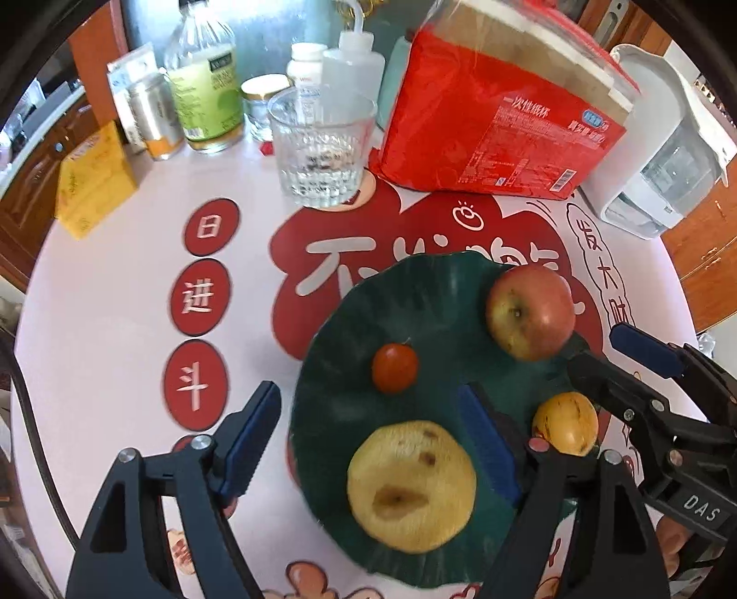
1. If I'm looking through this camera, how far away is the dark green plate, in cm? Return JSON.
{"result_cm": 18.7}
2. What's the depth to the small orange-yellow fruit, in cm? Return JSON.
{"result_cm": 13.8}
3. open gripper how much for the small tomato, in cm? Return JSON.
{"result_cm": 2.8}
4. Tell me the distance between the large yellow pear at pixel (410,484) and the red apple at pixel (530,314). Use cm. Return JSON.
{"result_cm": 12.0}
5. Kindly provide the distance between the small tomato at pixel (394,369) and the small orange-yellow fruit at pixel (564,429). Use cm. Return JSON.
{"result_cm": 12.1}
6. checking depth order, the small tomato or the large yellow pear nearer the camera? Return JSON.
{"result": "large yellow pear"}
